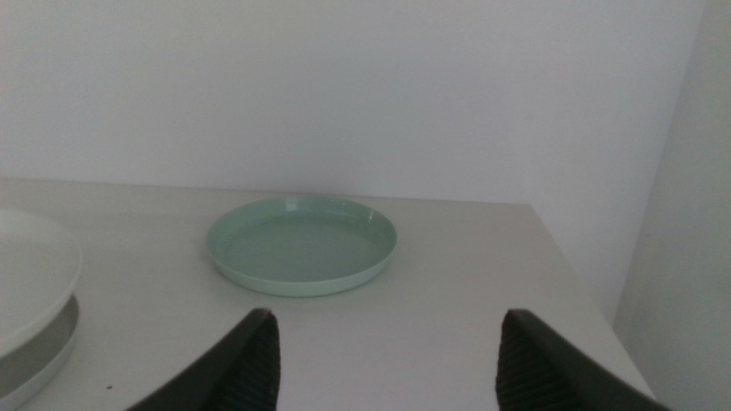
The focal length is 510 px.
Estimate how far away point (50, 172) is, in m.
0.664
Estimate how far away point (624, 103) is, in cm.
59.1
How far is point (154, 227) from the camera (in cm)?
56.1
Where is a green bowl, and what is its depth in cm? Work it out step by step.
Position in the image: (295, 246)
Endpoints: (207, 246), (394, 246)
Size in the image = 394 − 207 = 187 px
Real size ≈ 18.1 cm
Depth = focal length × real size / size in the image = 510 × 18.1 / 187 = 49.4 cm
